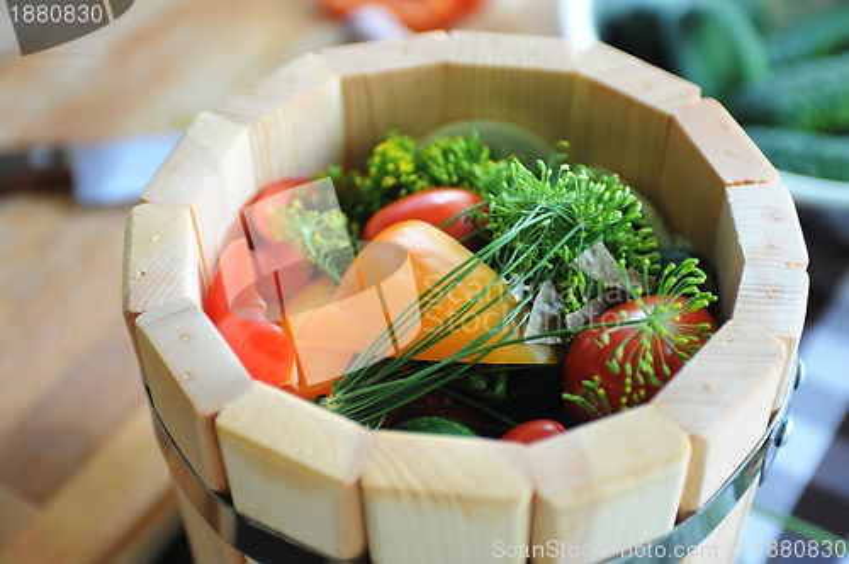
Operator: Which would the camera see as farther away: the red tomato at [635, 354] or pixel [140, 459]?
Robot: pixel [140, 459]
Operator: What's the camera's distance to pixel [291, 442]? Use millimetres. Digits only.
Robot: 582
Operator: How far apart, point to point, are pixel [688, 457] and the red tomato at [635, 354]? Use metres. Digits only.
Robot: 0.074
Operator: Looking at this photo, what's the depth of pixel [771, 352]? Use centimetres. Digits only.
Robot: 60.5
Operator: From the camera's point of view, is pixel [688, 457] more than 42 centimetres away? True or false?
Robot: true
